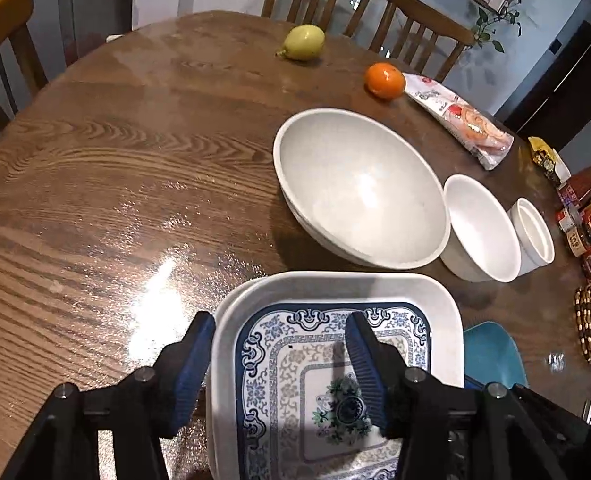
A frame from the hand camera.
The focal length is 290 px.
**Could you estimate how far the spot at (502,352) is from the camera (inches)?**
The depth is 8.4 inches.

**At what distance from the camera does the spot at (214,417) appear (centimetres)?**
About 10.4 centimetres.

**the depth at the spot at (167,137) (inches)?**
Approximately 9.0 inches.

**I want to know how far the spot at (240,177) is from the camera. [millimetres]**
The spot at (240,177) sits about 231 millimetres away.

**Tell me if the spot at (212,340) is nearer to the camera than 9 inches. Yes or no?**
Yes

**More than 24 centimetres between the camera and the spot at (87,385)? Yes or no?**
No

